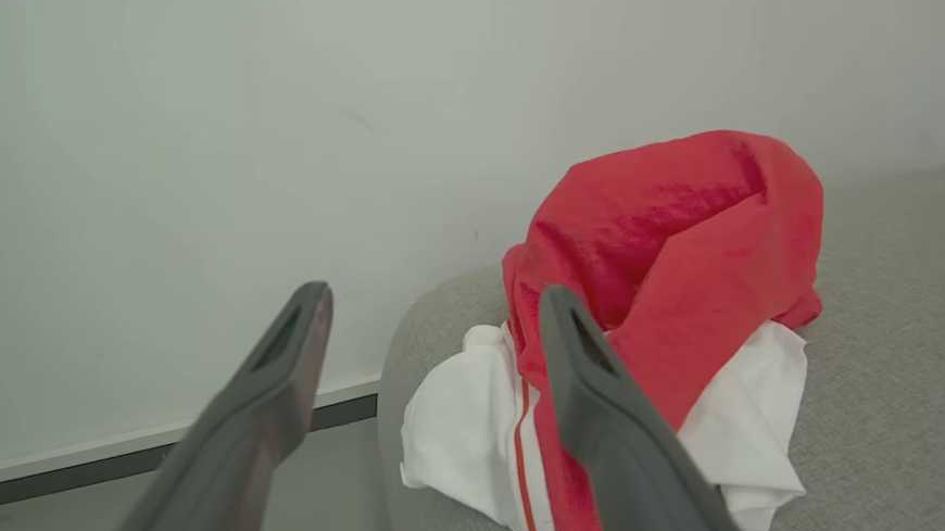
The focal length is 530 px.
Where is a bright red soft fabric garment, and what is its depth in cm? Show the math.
Location: (677, 222)
Opposite edges: (529, 230), (709, 380)
Size in pixels = sqrt((709 - 529)^2 + (380 - 230)^2) = 234 px
Physical size: about 11.3 cm
Distance = focal length * physical size / size in pixels = 530 * 11.3 / 234 = 25.6 cm
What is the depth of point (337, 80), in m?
0.559
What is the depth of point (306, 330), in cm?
9.2
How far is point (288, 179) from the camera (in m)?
0.593
